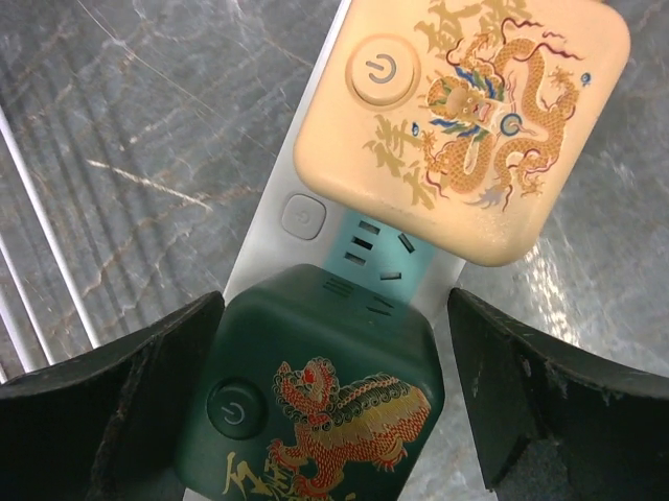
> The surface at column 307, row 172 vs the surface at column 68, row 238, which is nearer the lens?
The surface at column 307, row 172
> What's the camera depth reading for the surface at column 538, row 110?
8.0cm
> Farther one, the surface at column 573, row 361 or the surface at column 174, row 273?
The surface at column 174, row 273
